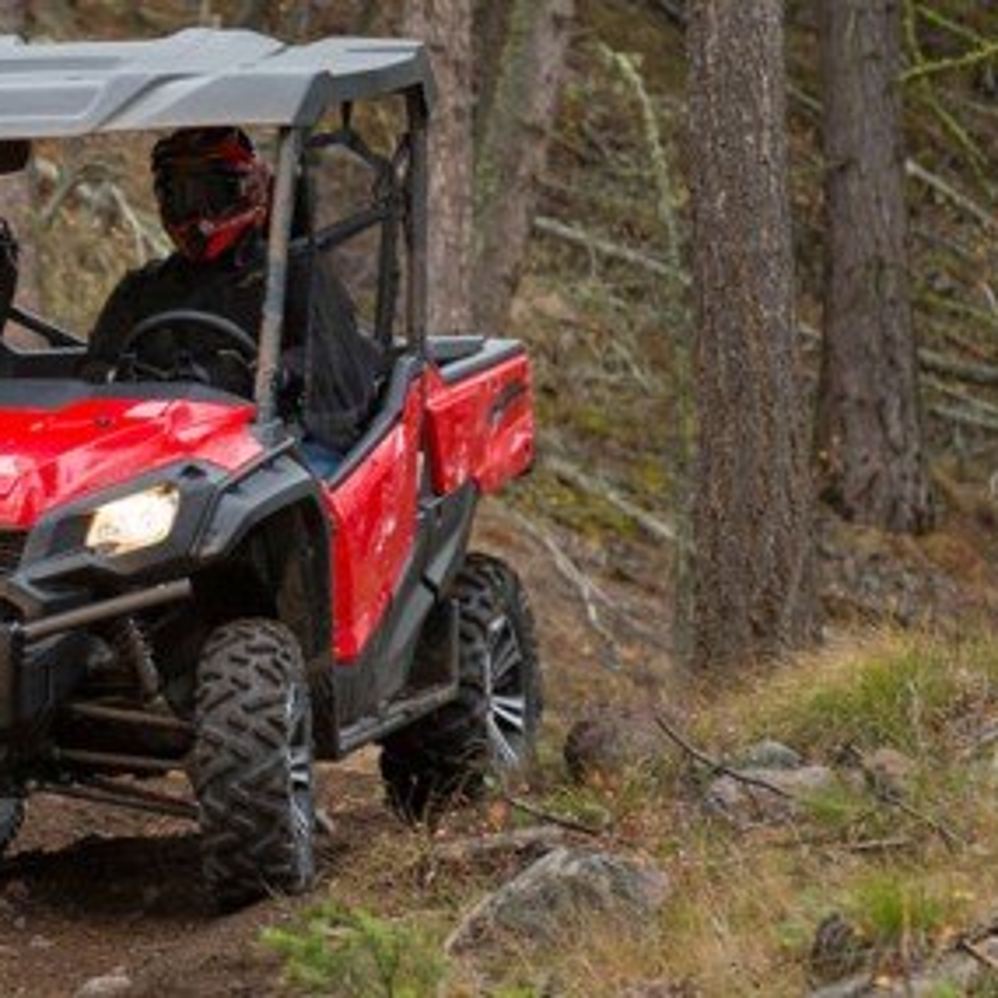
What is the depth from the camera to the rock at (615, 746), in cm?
1589.9
